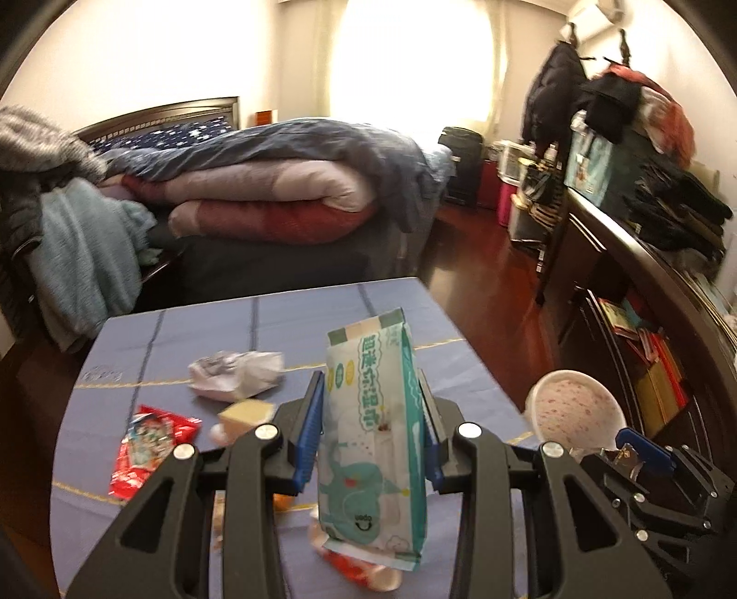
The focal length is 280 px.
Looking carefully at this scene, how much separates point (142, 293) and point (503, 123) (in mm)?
3058

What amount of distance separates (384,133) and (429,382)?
0.433 metres

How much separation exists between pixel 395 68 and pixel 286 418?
3.169 m

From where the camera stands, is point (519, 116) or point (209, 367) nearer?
point (209, 367)

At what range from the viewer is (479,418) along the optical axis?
0.265m

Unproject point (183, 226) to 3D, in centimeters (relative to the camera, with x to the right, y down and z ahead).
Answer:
(-47.7, -20.3, 59.0)

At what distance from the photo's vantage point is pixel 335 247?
52.9 centimetres

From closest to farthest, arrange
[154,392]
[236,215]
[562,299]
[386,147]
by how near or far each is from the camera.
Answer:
[154,392], [386,147], [236,215], [562,299]

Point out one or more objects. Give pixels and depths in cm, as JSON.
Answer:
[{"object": "blue-clothed table", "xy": [184, 336], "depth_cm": 33.2}]

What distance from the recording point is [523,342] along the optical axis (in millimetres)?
1092

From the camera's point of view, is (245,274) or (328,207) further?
(245,274)

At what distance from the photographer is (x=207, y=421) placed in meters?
0.239

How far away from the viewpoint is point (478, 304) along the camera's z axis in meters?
1.288

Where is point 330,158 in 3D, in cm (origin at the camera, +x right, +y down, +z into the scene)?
(-7.1, -26.4, 45.5)

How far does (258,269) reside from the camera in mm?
589

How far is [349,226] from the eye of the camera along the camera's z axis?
476 mm

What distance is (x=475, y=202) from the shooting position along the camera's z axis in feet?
8.037

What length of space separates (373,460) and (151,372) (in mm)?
343
